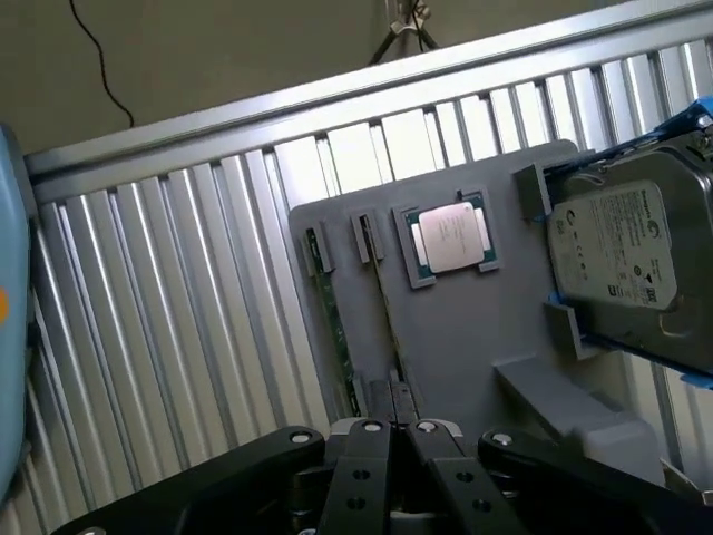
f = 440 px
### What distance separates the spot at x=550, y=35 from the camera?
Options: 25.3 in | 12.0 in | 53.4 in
12.0 in

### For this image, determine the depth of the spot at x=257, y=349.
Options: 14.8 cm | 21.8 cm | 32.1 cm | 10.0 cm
32.1 cm

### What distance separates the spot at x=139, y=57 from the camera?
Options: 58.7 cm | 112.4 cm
112.4 cm

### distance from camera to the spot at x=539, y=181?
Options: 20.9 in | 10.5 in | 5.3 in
10.5 in

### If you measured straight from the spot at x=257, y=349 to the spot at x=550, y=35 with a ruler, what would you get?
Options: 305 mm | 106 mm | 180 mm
305 mm

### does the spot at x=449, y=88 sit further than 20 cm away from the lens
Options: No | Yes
Yes

